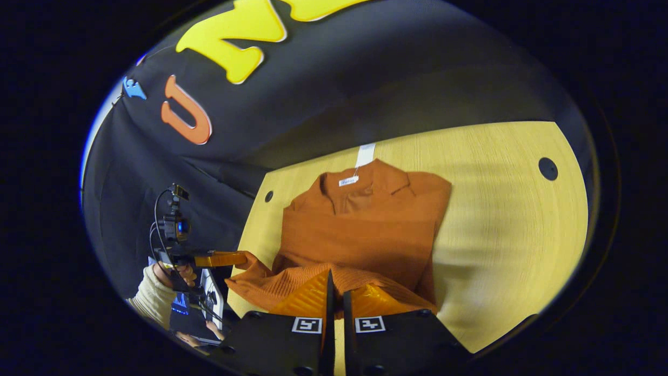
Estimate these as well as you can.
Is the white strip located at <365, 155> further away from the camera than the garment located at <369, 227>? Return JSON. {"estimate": true}
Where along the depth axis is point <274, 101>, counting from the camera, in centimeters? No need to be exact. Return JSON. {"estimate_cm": 29}
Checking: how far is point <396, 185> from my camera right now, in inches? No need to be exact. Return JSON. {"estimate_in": 13}
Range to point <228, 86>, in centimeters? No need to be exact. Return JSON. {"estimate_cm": 25}
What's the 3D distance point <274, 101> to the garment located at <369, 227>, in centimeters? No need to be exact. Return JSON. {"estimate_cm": 34}
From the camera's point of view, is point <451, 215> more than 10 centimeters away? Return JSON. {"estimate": true}
